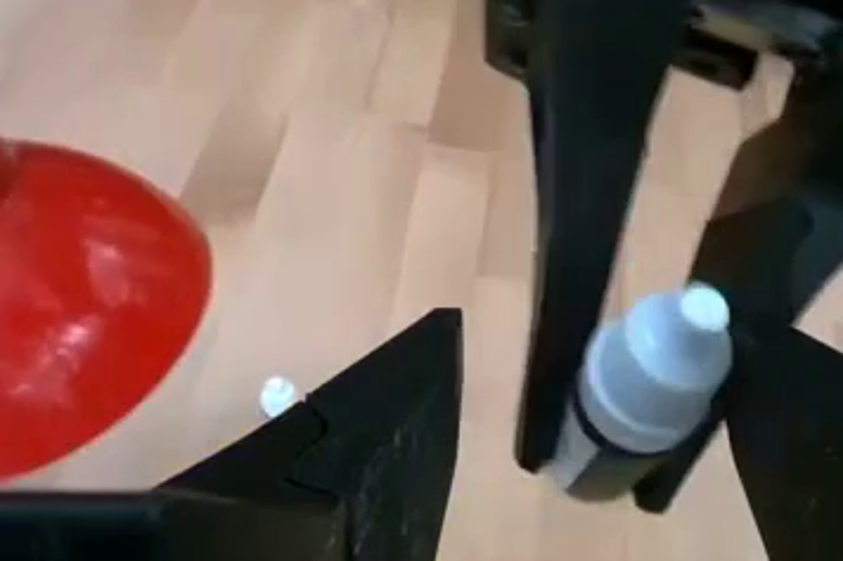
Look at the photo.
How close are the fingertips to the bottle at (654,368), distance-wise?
13 mm
